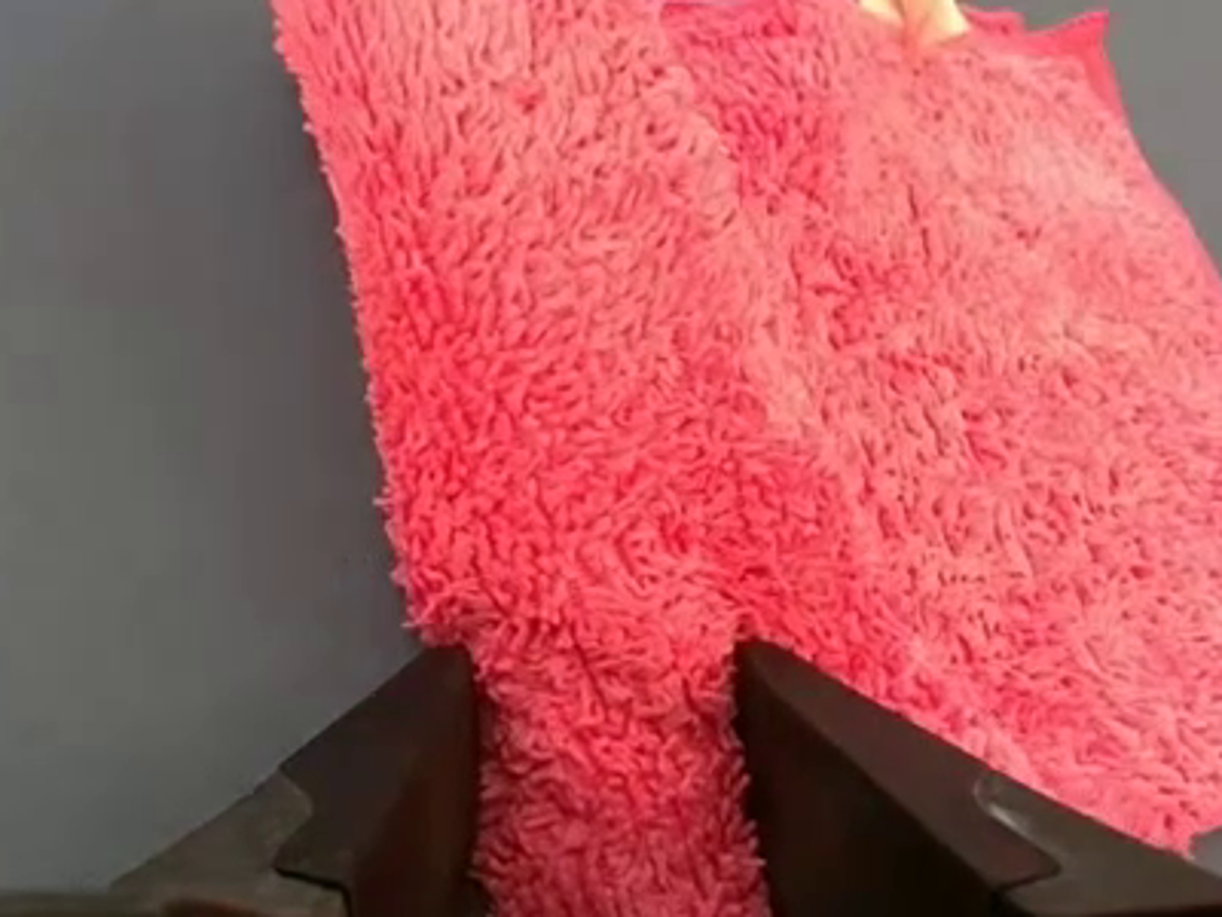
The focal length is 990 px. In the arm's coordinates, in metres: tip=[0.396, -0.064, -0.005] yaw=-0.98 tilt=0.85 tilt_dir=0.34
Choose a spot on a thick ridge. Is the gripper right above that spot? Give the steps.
Thick ridge: at (560, 423)
Going straight down, the gripper lands at: (597, 697)
Error right in the picture ≈ -0.010 m
Error up in the picture ≈ 0.025 m
Picture right, in the arm's axes = (cos(yaw), sin(yaw)) = (cos(-0.98), sin(-0.98)) = (0.557, -0.830)
Picture up, in the arm's axes = (-sin(yaw), cos(yaw)) = (0.830, 0.557)
Move = error right × picture right + error up × picture up = -0.010 × (0.557, -0.830) + 0.025 × (0.830, 0.557) = (0.015, 0.022) m
New position = tip + move = (0.396, -0.064) + (0.015, 0.022) = (0.411, -0.042) m
Distance to move = √(0.015² + 0.022²) = 0.027 m
Lined up (within 0.02 m)? 0.027 ≥ 0.02, so no
